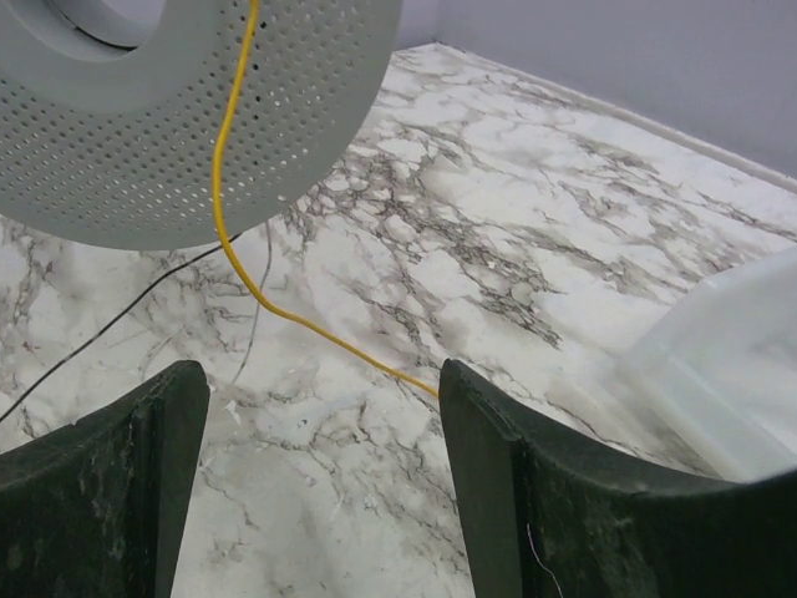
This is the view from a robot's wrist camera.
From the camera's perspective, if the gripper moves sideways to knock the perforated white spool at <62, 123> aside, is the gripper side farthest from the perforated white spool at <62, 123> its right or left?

Right

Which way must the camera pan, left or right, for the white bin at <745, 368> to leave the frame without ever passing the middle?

Left

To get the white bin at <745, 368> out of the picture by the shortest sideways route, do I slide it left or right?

Right

